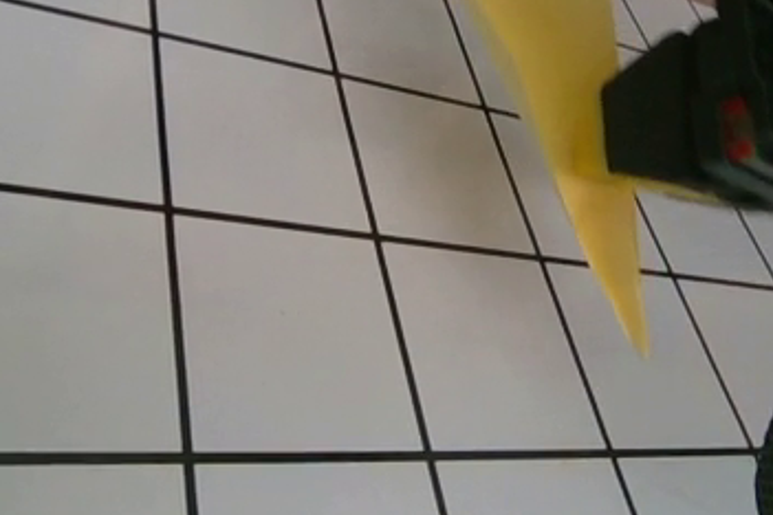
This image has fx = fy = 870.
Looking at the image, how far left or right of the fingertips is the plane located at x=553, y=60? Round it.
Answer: 9cm to the right
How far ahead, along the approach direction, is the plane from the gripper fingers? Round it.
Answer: 27cm
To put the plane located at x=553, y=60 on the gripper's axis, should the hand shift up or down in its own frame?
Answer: down
